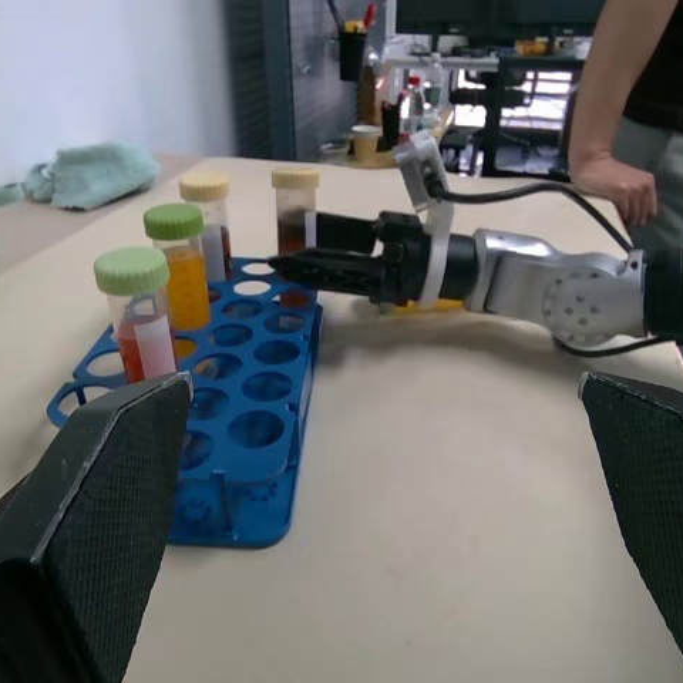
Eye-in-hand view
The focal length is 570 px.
Operator: Depth-wise, the bright blue plastic rack or the light green cap at (127, 271): which comes first?
Robot: light green cap
Operator: Is the width of the light green cap at (127, 271) above 7.8 cm?
Robot: no
Operator: how far the bright blue plastic rack at (251, 366) from the light green cap at (127, 271)
In centimetres, please.
Robot: 9.0
